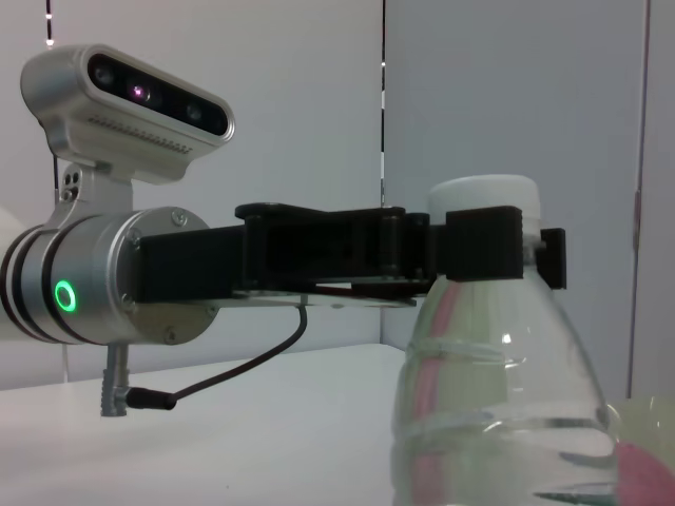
Tell me the distance from the viewpoint to the spot at pixel x=8, y=346. Report lengths in m. Return JSON. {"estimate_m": 0.69}
Tell me the distance from the viewpoint to the spot at pixel x=237, y=73. Report lengths in m. Return JSON. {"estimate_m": 0.76}
Tell me the distance from the viewpoint to the spot at pixel x=464, y=140. Report lengths in m. Return JSON. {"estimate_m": 0.70}
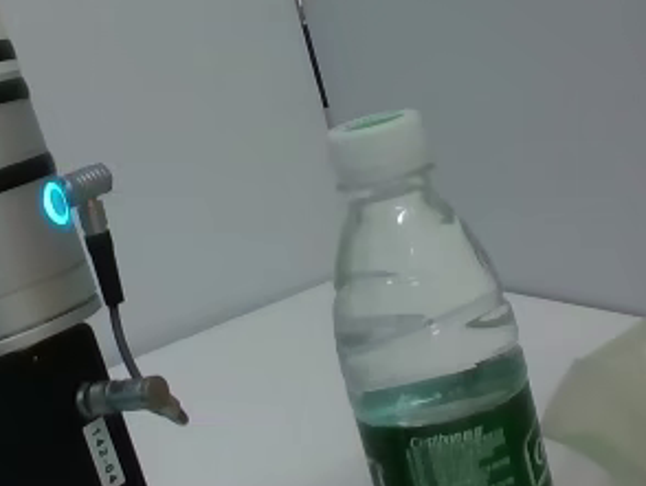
Tell me the distance from the viewpoint to the spot at pixel x=299, y=38. Report lengths in m. Return JSON. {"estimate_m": 0.93}
Tell me the distance from the viewpoint to the spot at pixel x=49, y=383. Report lengths in m. Return JSON. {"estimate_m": 0.36}
Tell me the distance from the viewpoint to the spot at pixel x=124, y=146. Report lengths in m. Return JSON. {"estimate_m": 0.88}
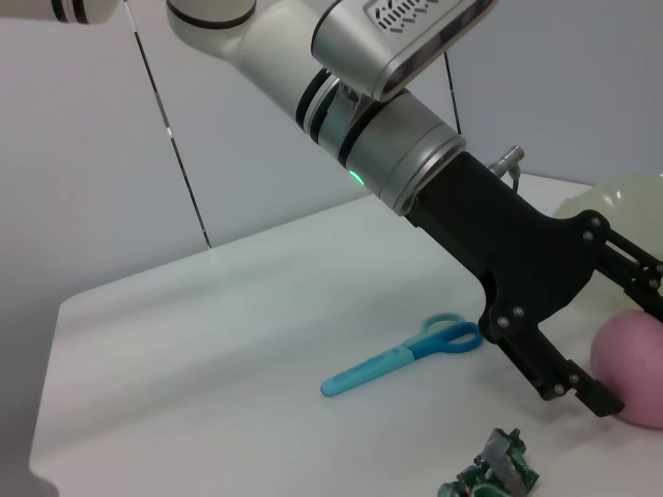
Tell me the distance from the viewpoint to the spot at pixel x=589, y=327. Report lengths in m. Return JSON. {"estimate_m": 0.43}
Tell me the distance from the viewpoint to the spot at pixel x=323, y=363. Report lengths in m. Return JSON. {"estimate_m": 0.47}
Tell me the distance from the viewpoint to the spot at pixel x=125, y=308. Report lengths in m. Return JSON. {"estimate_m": 0.70}
